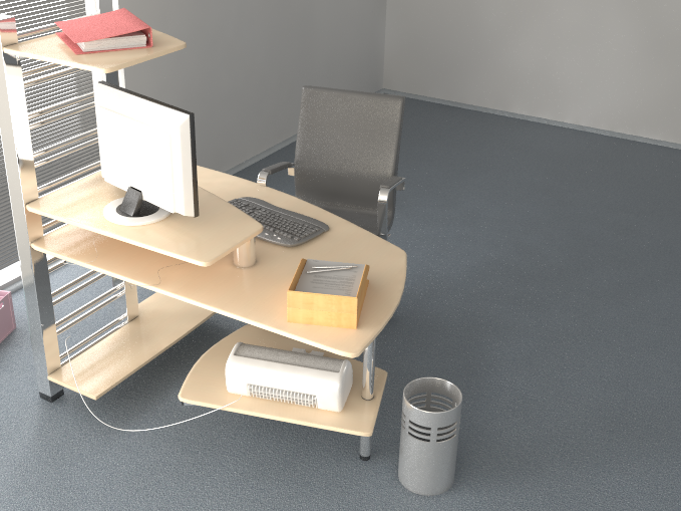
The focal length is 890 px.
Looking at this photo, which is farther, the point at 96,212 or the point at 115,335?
the point at 115,335

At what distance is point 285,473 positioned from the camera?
3.33m

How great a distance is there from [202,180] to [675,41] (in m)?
3.95

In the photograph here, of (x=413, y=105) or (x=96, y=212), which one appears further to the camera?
(x=413, y=105)

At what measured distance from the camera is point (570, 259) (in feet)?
16.0

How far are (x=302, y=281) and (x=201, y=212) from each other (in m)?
0.52

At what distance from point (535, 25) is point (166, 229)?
175 inches

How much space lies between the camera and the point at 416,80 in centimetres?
736

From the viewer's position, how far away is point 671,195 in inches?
225

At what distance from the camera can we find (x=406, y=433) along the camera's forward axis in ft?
10.4

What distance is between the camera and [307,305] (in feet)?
9.30

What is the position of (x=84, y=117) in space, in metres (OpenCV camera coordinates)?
(-1.35, -0.73, 4.68)

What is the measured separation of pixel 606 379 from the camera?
12.8 feet

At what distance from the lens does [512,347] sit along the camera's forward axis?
410cm

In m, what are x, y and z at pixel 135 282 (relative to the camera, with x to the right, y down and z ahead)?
(-0.71, 0.09, 3.09)

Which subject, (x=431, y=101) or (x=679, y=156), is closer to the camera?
(x=679, y=156)

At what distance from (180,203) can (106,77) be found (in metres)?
0.74

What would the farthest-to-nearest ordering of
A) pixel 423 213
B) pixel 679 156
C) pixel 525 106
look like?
pixel 525 106
pixel 679 156
pixel 423 213

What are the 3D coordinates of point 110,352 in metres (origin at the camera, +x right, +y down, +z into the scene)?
(-0.96, 0.41, 3.75)

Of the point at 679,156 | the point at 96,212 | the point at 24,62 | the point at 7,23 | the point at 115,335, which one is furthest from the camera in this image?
the point at 679,156

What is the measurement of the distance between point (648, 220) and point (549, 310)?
53.5 inches

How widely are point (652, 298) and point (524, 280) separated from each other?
2.11 ft

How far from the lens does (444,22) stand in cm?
703
